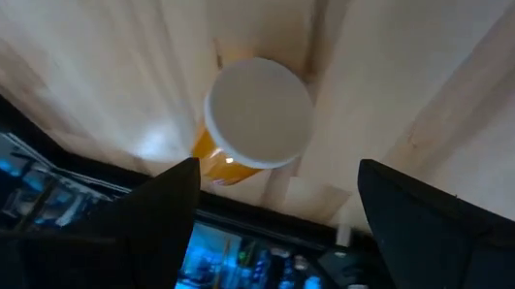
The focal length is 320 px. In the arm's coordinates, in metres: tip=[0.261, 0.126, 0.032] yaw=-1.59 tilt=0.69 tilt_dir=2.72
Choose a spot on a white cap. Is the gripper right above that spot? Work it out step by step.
White cap: at (259, 111)
Spot straight below the gripper: (294, 147)
Error right in the image ≈ -0.015 m
Error up in the image ≈ 0.009 m
Image right, in the arm's axes = (cos(yaw), sin(yaw)) = (cos(-1.59), sin(-1.59)) = (-0.019, -1.000)
Image up, in the arm's axes = (-sin(yaw), cos(yaw)) = (1.000, -0.019)
Move = error right * image right + error up * image up = -0.015 * (-0.019, -1.000) + 0.009 * (1.000, -0.019) = (0.009, 0.015) m
Target = tip + move = (0.261, 0.126) + (0.009, 0.015) = (0.270, 0.141) m
Distance to move = sqrt(0.009^2 + 0.015^2) = 0.017 m
Lined up (within 0.02 m)? 0.017 < 0.02, so yes
